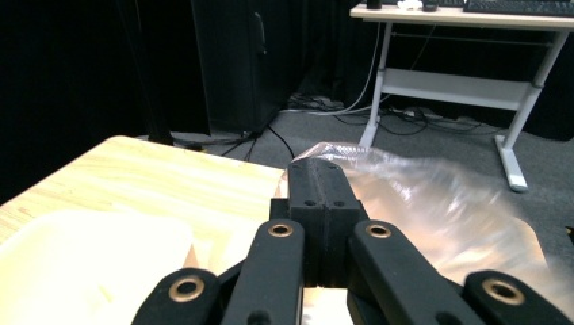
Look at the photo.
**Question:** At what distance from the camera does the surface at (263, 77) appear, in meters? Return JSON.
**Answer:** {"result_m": 1.627}

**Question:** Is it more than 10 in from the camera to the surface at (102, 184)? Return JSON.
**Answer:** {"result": true}

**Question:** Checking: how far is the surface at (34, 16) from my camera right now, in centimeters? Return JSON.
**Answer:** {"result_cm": 112.5}

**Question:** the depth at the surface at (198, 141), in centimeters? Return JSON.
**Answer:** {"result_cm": 172.9}

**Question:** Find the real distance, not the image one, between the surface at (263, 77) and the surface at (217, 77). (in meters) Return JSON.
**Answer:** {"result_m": 0.253}

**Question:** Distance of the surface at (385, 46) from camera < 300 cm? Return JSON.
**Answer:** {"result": true}

